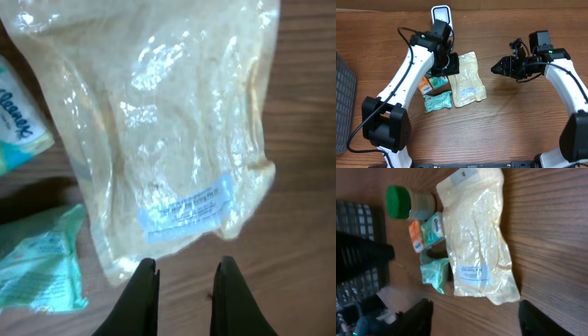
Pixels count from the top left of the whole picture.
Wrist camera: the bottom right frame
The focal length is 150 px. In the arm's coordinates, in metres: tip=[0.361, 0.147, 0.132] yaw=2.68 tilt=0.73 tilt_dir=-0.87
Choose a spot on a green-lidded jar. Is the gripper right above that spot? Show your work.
Green-lidded jar: pixel (407, 202)
Spot straight below the gripper: (546, 264)
Offset right in the image ≈ -0.245 m
Offset up in the image ≈ 0.097 m
Image right, in the arm's axes = (cos(yaw), sin(yaw)) = (cos(2.68), sin(2.68)) = (-0.895, 0.445)
Image up, in the arm's axes = (-sin(yaw), cos(yaw)) = (-0.445, -0.895)
Move = offset right × image right + offset up × image up = -0.245 × (-0.895, 0.445) + 0.097 × (-0.445, -0.895) = (0.176, -0.196) m
New position = tip + move = (0.361, 0.147) + (0.176, -0.196) = (0.537, -0.049) m
Length of the move = √(0.176² + (-0.196)²) = 0.263 m
Lined up (within 0.02 m)? 0.263 ≥ 0.02, so no
